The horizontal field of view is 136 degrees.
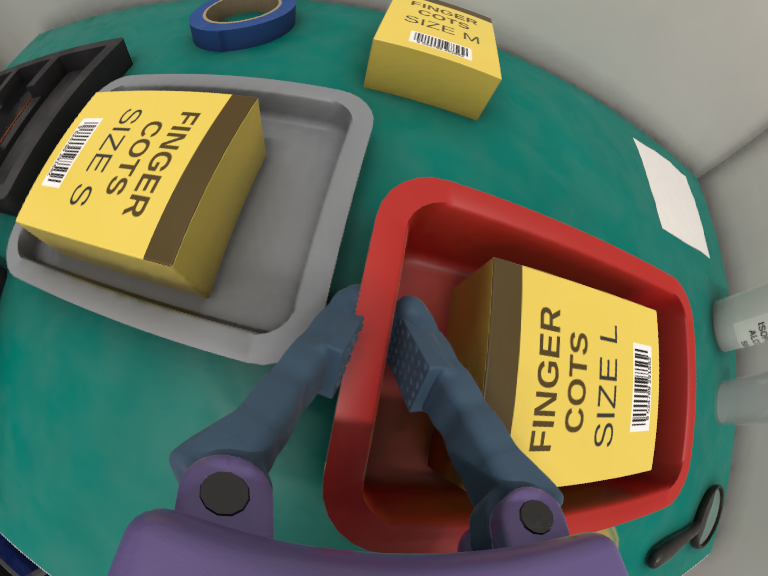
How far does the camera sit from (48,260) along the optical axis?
0.444ft

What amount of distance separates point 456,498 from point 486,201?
5.63 inches

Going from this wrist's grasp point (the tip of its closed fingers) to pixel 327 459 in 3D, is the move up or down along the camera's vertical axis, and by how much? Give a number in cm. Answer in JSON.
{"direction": "down", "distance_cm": 4.4}

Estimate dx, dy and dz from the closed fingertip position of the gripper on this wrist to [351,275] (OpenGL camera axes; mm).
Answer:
(-16, 20, -46)

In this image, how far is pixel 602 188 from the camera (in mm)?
257

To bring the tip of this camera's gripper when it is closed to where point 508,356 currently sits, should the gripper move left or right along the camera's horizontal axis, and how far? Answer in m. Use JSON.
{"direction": "right", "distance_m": 0.054}

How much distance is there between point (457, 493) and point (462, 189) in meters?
0.151

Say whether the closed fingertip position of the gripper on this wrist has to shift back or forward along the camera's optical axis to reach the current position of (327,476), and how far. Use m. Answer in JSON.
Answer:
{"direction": "back", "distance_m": 0.041}

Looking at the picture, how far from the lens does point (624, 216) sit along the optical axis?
0.254 metres

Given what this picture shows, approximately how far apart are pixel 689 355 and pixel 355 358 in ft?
0.733

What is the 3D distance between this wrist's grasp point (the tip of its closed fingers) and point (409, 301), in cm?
2.0

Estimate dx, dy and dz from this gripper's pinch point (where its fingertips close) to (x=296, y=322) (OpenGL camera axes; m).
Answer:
(-0.036, -0.002, -0.003)

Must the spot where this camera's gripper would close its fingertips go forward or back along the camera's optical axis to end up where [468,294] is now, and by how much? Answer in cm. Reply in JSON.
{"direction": "forward", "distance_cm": 2.1}

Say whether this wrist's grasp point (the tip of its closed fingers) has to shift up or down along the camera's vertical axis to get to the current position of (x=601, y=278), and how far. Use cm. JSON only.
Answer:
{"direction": "up", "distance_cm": 1.9}

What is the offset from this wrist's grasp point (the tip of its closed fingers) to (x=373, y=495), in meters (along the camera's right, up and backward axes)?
(-0.002, -0.078, 0.014)

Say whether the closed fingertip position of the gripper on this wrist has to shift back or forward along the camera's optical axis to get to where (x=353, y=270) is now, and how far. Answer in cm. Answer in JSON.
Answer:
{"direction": "forward", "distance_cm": 4.7}

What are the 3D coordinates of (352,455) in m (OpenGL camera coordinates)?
(-0.011, -0.056, -0.098)

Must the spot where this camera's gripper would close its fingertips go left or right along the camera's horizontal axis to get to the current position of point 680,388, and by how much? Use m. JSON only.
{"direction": "right", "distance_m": 0.204}

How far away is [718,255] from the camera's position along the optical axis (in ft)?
0.997

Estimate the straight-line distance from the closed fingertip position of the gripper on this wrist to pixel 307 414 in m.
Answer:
0.067
